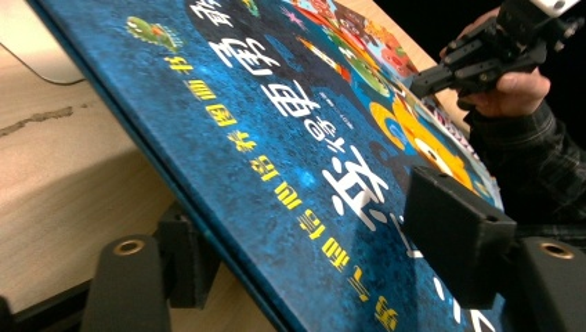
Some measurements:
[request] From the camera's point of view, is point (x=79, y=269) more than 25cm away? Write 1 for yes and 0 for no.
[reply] 0
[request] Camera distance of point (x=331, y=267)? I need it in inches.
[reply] I'd say 2.9in.
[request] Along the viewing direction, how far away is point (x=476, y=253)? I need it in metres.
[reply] Somewhere near 0.070m.
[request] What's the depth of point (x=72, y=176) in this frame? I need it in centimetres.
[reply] Close to 13.4cm.
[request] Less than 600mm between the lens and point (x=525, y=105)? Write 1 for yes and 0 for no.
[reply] 1
